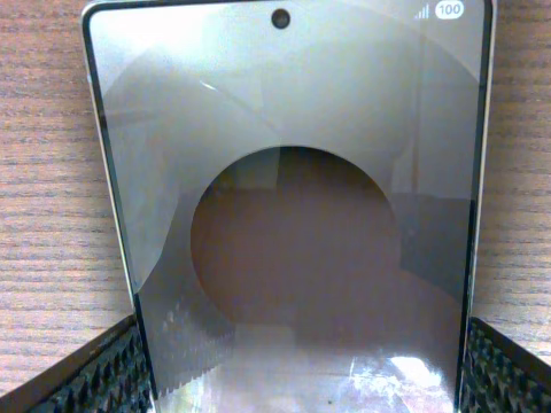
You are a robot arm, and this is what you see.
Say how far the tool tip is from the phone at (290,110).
57 millimetres

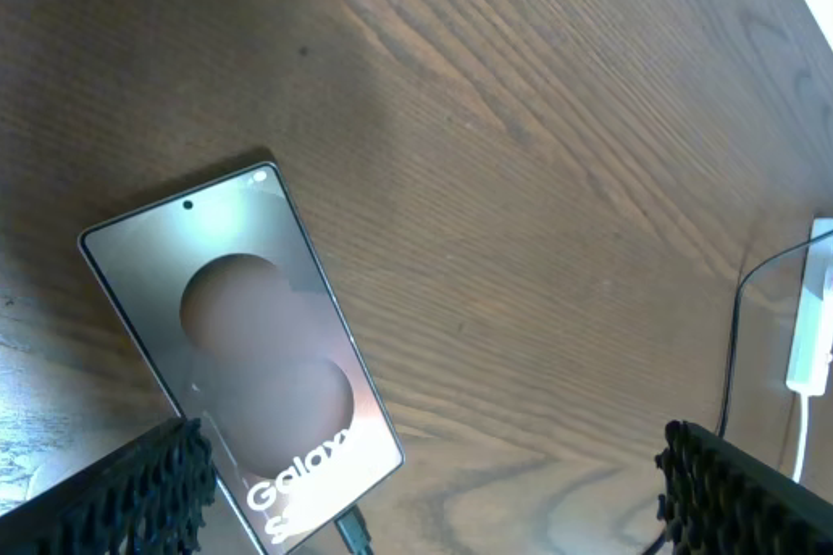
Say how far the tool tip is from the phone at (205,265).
148 millimetres

